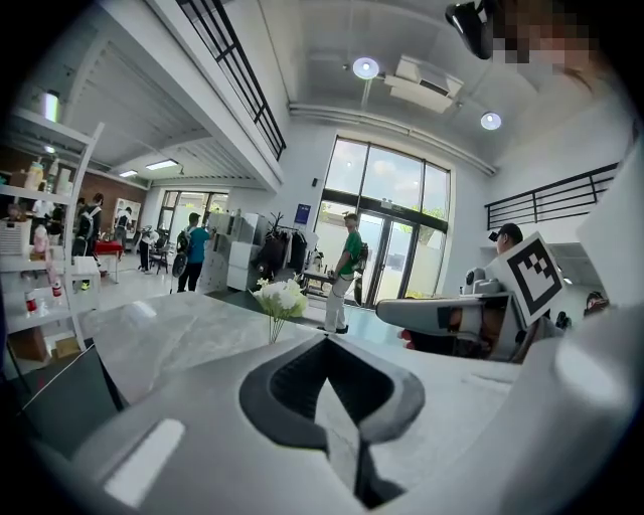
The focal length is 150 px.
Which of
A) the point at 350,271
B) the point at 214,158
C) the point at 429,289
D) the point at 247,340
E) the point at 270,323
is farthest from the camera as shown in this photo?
the point at 429,289

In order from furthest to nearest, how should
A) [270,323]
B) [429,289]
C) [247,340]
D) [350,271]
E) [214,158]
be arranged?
[429,289]
[214,158]
[350,271]
[270,323]
[247,340]

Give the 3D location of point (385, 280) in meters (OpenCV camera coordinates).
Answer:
(1.490, 0.456, 3.493)

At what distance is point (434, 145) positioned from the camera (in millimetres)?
2903

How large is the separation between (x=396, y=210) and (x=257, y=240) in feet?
10.98

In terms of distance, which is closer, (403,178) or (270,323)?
(270,323)

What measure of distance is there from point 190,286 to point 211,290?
49.5 centimetres

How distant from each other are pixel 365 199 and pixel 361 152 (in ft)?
4.57

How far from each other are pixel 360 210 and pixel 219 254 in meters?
3.36

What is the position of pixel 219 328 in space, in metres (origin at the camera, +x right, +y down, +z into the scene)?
(-0.426, 0.276, 0.524)

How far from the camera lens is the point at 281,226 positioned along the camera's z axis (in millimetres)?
3269

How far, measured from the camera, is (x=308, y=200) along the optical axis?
10.887 feet

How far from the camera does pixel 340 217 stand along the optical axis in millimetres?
3572

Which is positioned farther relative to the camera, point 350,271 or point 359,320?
point 359,320

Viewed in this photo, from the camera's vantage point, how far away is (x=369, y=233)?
3532 millimetres

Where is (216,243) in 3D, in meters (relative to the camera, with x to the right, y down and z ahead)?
(-2.326, -0.378, 2.905)

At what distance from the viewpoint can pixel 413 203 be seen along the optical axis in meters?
3.41

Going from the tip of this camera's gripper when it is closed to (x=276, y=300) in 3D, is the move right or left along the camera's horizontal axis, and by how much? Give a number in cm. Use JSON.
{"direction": "left", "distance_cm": 11.7}

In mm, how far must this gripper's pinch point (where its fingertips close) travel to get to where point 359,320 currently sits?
2964

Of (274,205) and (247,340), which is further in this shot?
(274,205)

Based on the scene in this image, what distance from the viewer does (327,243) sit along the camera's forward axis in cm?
358.8

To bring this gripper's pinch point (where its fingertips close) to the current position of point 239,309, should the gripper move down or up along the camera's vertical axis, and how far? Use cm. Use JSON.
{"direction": "down", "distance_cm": 20.3}

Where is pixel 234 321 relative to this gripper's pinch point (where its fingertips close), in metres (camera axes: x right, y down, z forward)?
(-0.413, 0.221, 0.501)

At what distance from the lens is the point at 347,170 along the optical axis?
349.1 centimetres

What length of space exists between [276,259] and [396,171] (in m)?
3.70

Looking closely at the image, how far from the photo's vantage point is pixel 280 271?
317.9 cm

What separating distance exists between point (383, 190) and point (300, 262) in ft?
8.84
